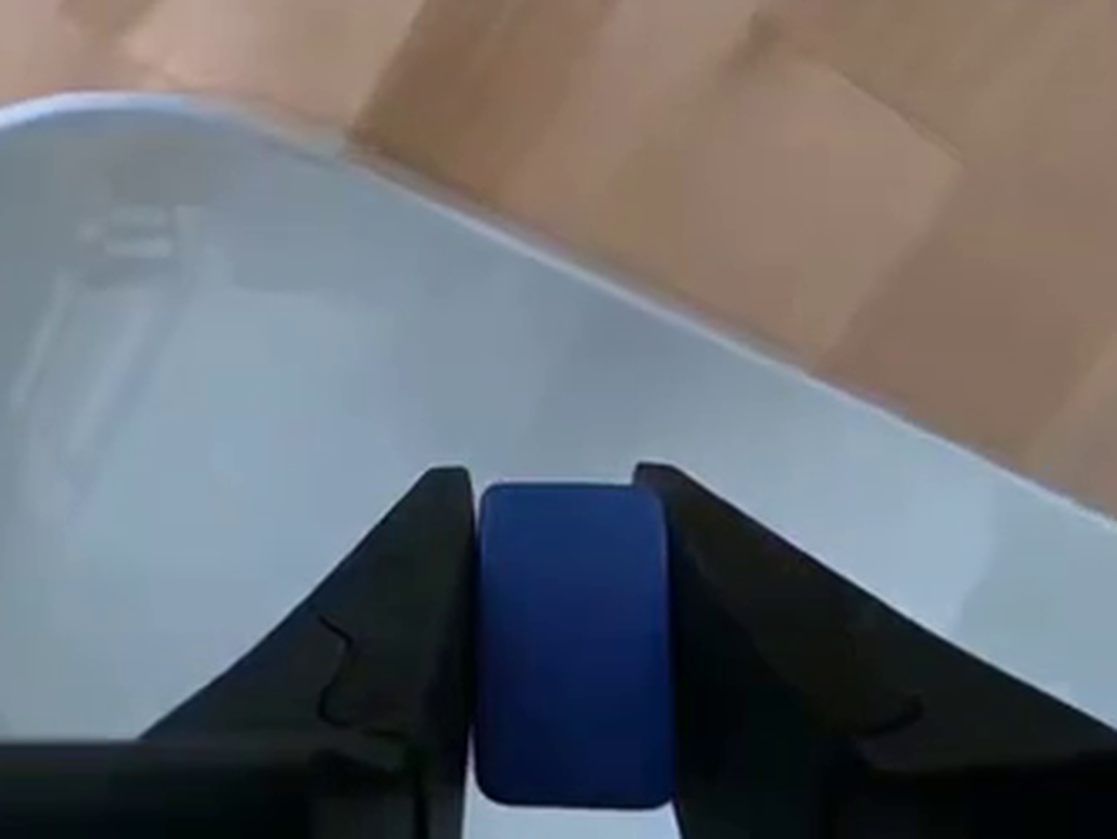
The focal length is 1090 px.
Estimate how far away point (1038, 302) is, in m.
0.195
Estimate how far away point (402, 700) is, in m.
0.062
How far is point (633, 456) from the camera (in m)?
0.193
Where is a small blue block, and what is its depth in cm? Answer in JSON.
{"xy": [570, 643], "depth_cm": 8.2}
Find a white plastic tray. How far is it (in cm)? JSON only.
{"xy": [132, 359], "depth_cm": 17.9}
